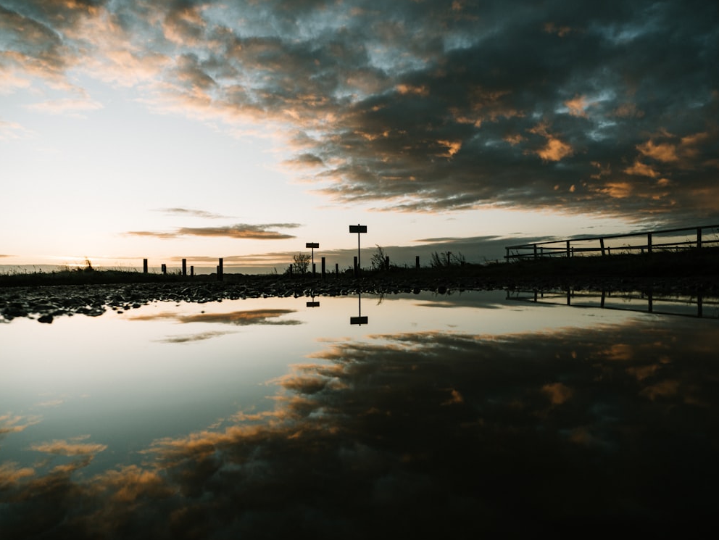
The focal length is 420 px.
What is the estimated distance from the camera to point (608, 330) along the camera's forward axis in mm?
4631

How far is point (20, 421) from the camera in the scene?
2331 millimetres

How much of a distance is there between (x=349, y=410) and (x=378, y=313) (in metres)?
4.88

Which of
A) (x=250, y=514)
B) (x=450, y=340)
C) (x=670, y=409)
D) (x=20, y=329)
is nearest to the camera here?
(x=250, y=514)

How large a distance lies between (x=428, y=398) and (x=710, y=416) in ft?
4.46

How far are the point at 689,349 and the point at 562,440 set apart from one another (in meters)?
2.62

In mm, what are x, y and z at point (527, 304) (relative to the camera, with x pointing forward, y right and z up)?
(7876, 3161, -661)

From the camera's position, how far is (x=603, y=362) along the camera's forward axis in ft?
10.4

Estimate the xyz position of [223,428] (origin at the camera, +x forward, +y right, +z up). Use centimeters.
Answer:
(209, -68, -79)

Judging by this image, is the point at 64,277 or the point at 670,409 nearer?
the point at 670,409

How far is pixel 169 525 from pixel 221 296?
11311mm

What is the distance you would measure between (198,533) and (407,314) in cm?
578

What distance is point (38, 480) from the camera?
1.63 metres

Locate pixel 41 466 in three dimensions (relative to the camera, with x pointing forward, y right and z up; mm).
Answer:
(1758, -1336, -827)

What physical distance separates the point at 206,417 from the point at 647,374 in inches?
111

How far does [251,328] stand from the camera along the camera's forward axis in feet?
18.0

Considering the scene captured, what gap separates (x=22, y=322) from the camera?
22.3ft

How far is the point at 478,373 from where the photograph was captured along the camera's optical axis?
2960mm

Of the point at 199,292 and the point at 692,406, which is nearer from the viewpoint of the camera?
the point at 692,406

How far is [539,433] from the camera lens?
1.87 m

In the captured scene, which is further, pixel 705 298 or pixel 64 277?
pixel 64 277

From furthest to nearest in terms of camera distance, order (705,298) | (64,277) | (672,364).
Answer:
(64,277) > (705,298) > (672,364)

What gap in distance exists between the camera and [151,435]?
2.03 m
